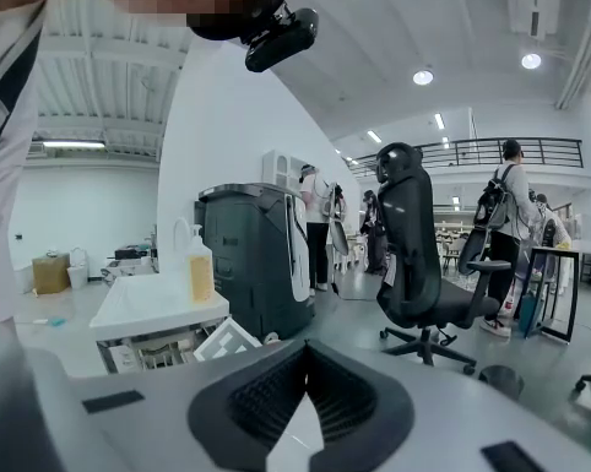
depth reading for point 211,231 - 44 inches
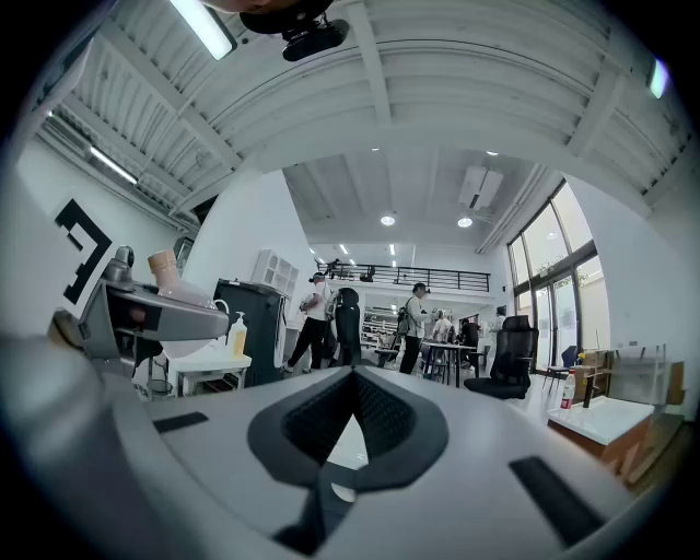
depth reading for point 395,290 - 251 inches
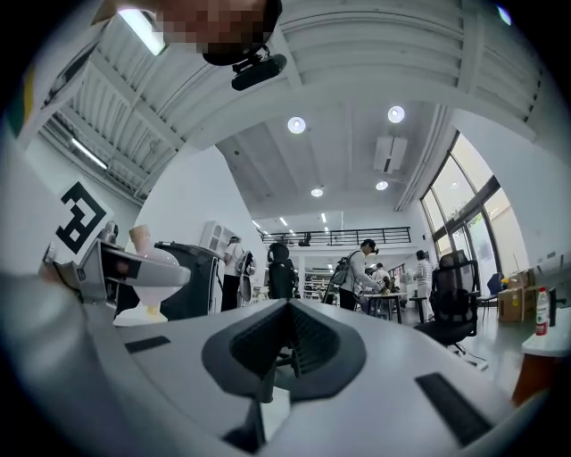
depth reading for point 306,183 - 258 inches
